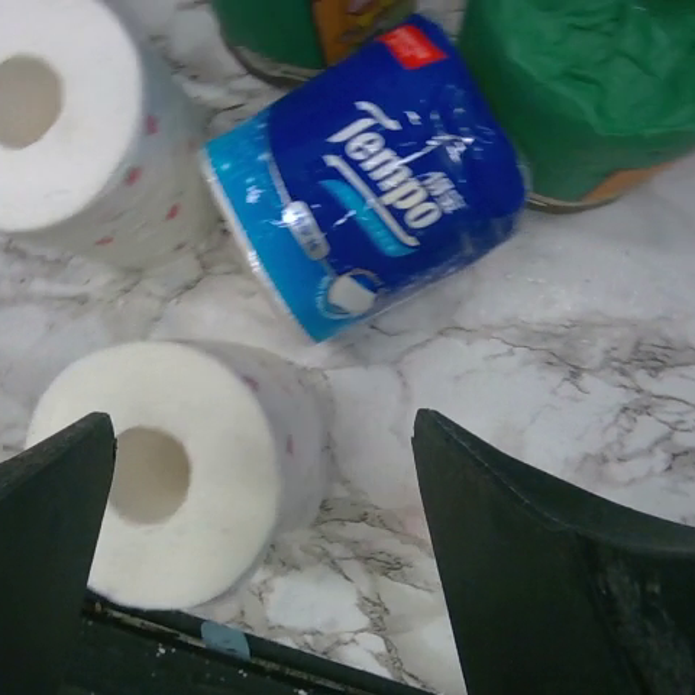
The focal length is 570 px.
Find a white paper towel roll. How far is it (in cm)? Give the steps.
Location: (217, 420)
Endpoints: (137, 341), (245, 579)
Size in pixels = √((245 − 137)² + (579 − 341)²) = 261 px
Actual size ≈ 10.1 cm
Depth = focal length × actual size / size in pixels = 570 × 10.1 / 261 = 22.1 cm
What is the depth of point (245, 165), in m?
0.230
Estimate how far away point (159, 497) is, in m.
0.230
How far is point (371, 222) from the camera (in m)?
0.221
